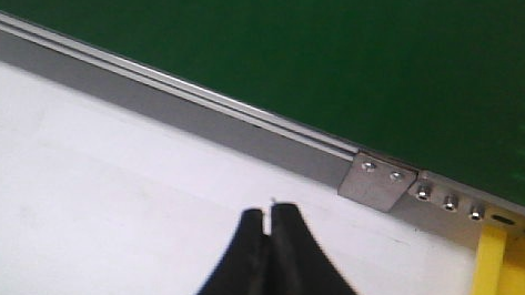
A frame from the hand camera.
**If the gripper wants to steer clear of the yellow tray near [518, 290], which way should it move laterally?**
left

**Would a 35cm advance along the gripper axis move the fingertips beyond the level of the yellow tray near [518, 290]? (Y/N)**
Y

